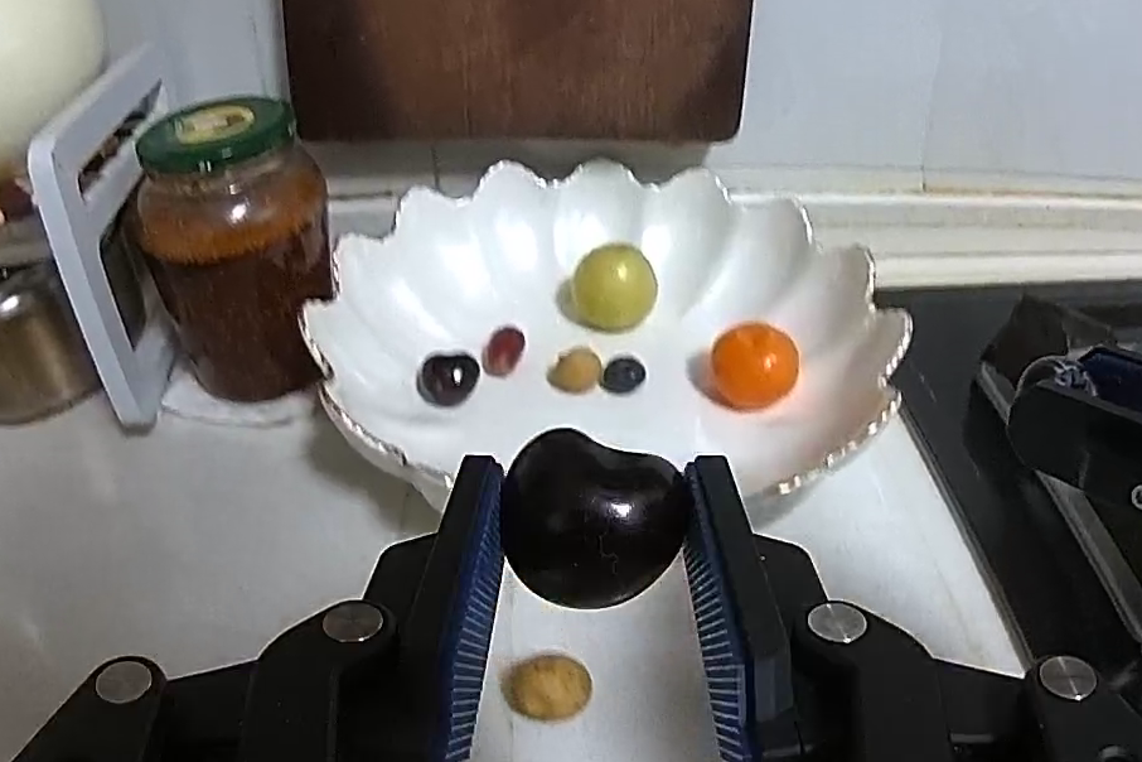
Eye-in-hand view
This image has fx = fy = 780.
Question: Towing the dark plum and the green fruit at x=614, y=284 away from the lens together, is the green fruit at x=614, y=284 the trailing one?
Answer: No.

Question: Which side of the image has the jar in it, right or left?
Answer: Left.

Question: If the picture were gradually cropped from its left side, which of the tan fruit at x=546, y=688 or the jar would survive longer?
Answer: The tan fruit.

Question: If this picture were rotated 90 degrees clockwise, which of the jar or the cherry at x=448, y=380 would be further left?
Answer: The cherry.

